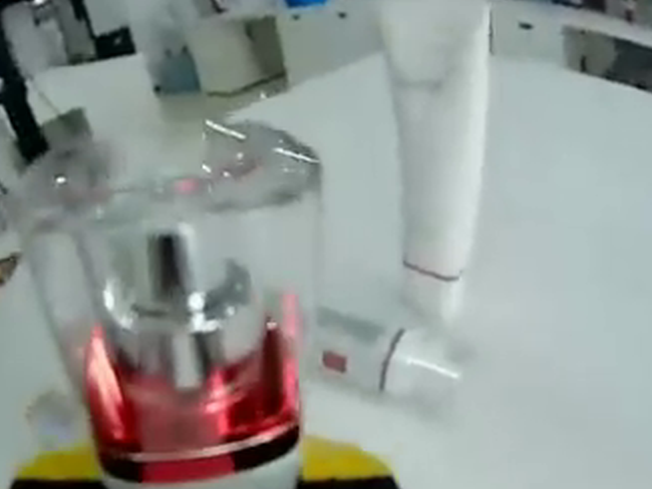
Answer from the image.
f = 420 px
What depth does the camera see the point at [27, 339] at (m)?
Around 0.264 meters.
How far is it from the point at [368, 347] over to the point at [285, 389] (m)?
Around 0.146 meters.
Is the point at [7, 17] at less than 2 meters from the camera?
Nope.
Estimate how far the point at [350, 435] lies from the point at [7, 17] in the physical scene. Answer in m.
Around 5.644 meters.
